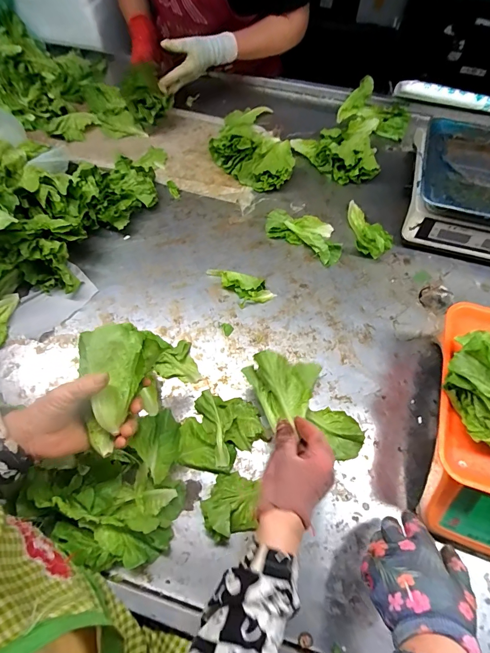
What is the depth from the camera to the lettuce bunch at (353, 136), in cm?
79.4
